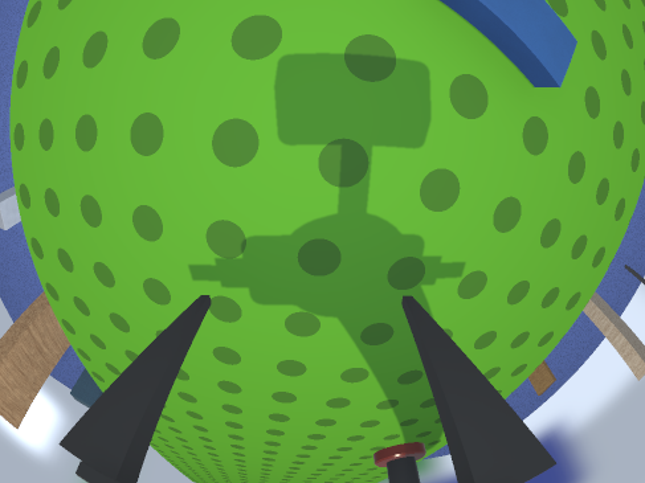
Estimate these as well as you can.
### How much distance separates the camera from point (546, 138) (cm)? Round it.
11 centimeters

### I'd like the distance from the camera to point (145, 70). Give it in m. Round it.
0.09 meters

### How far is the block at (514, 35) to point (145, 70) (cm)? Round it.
19 centimeters

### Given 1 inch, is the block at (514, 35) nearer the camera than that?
No

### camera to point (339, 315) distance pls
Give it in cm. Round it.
17 centimeters

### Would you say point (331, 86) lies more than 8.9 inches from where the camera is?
No

